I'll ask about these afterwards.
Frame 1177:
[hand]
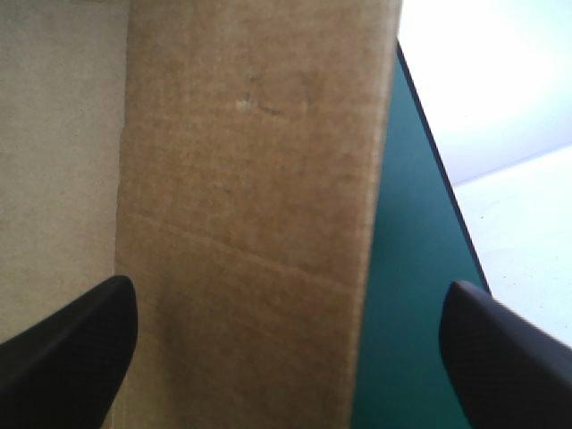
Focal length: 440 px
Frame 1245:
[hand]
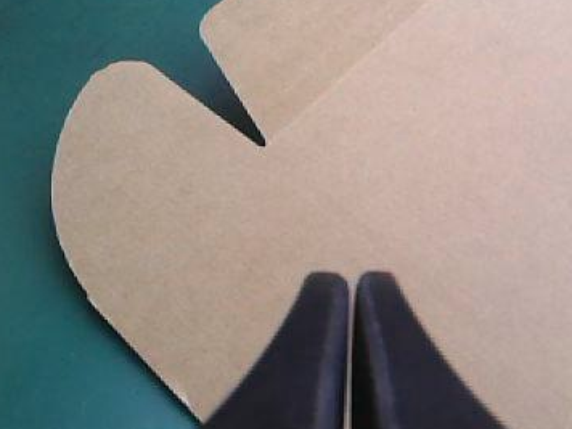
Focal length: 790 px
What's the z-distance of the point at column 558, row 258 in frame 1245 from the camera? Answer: Approximately 0.321m.
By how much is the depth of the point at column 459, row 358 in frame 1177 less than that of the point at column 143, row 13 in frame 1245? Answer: 0.384m.
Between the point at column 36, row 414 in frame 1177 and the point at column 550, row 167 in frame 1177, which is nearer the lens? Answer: The point at column 36, row 414 in frame 1177.
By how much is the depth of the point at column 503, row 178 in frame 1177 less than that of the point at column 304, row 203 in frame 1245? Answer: 0.138m.
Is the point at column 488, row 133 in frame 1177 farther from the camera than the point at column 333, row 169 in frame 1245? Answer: No.
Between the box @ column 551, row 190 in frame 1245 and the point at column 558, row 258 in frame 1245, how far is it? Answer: Approximately 0.031m.
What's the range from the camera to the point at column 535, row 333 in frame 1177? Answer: Approximately 0.091m.
